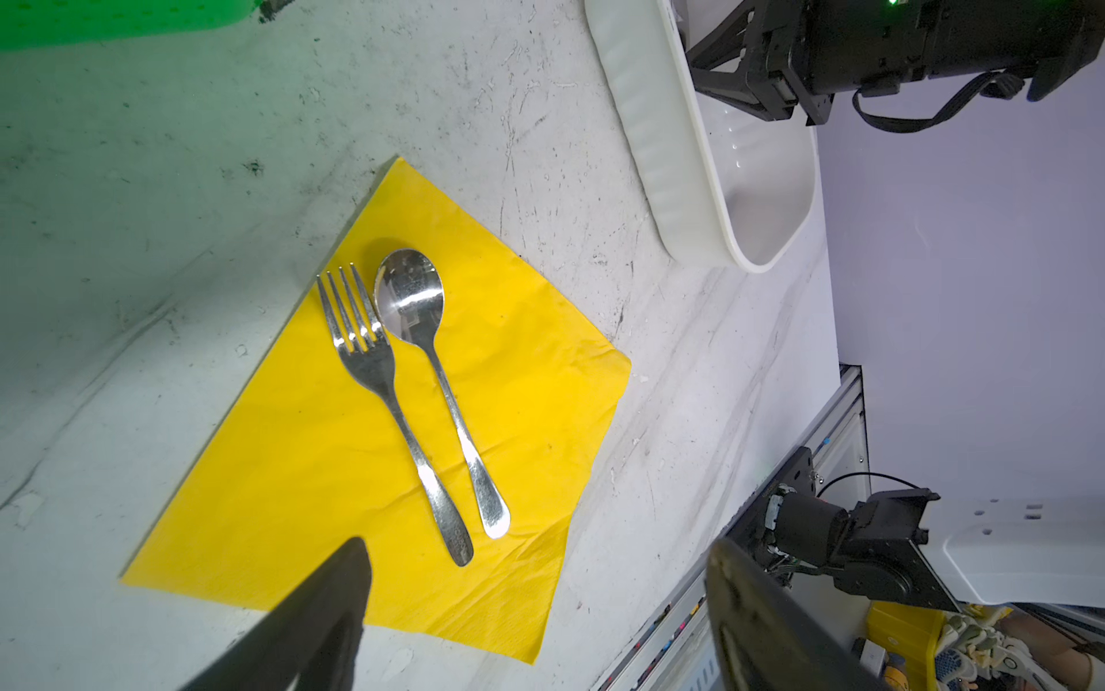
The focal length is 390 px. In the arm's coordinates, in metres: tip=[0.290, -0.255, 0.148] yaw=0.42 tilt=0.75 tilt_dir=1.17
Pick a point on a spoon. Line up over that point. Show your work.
Spoon: pixel (408, 281)
Spot straight below the gripper: (396, 450)
Gap right in the picture: about 0.000 m
Gap up in the picture: about 0.079 m
Picture right, in the arm's axes = (cos(yaw), sin(yaw)) = (cos(0.42), sin(0.42)) = (0.913, 0.408)
Picture up, in the arm's axes = (-sin(yaw), cos(yaw)) = (-0.408, 0.913)
Move = gap right * picture right + gap up * picture up = 0.000 * (0.913, 0.408) + 0.079 * (-0.408, 0.913) = (-0.032, 0.072) m
New position = tip + move = (0.290, -0.255) + (-0.032, 0.072) = (0.258, -0.183) m
Length of the move = sqrt((-0.032)^2 + 0.072^2) = 0.079 m
Lined up before the move (within 0.02 m)? 0.079 >= 0.02, so no
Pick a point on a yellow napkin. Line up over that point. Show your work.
Yellow napkin: pixel (301, 478)
Spot straight below the gripper: (396, 450)
Gap right in the picture: about -0.042 m
Gap up in the picture: about -0.006 m
Picture right, in the arm's axes = (cos(yaw), sin(yaw)) = (cos(0.42), sin(0.42)) = (0.913, 0.408)
Picture up, in the arm's axes = (-sin(yaw), cos(yaw)) = (-0.408, 0.913)
Move = gap right * picture right + gap up * picture up = -0.042 * (0.913, 0.408) + (-0.006) * (-0.408, 0.913) = (-0.036, -0.023) m
New position = tip + move = (0.290, -0.255) + (-0.036, -0.023) = (0.254, -0.278) m
Length of the move = sqrt((-0.036)^2 + (-0.023)^2) = 0.043 m
Lined up before the move (within 0.02 m)? 0.043 >= 0.02, so no
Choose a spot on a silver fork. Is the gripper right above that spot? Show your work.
Silver fork: pixel (370, 361)
Spot straight below the gripper: (396, 450)
Gap right in the picture: about -0.014 m
Gap up in the picture: about 0.042 m
Picture right, in the arm's axes = (cos(yaw), sin(yaw)) = (cos(0.42), sin(0.42)) = (0.913, 0.408)
Picture up, in the arm's axes = (-sin(yaw), cos(yaw)) = (-0.408, 0.913)
Move = gap right * picture right + gap up * picture up = -0.014 * (0.913, 0.408) + 0.042 * (-0.408, 0.913) = (-0.030, 0.033) m
New position = tip + move = (0.290, -0.255) + (-0.030, 0.033) = (0.260, -0.222) m
Length of the move = sqrt((-0.030)^2 + 0.033^2) = 0.045 m
Lined up (within 0.02 m)? 0.045 >= 0.02, so no
